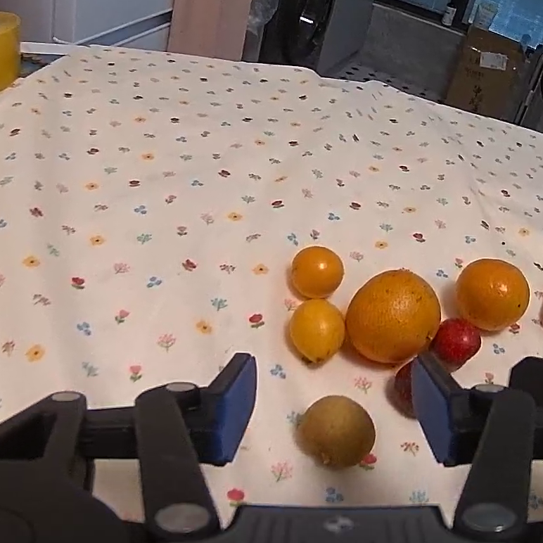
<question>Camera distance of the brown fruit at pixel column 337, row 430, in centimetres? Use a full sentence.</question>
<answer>The camera sees the brown fruit at pixel column 337, row 430 at a depth of 18.0 centimetres.</answer>
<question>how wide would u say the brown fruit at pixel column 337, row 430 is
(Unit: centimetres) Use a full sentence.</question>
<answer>A gripper closing on the brown fruit at pixel column 337, row 430 needs an opening of about 2.8 centimetres.</answer>
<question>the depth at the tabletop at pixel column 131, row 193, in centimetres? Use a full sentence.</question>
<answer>The estimated depth of the tabletop at pixel column 131, row 193 from the camera is 28.4 centimetres.</answer>
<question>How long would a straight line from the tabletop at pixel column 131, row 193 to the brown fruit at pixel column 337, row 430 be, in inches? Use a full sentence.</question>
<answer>In the real scene, the tabletop at pixel column 131, row 193 and the brown fruit at pixel column 337, row 430 are separated by 7.2 inches, point to point.</answer>
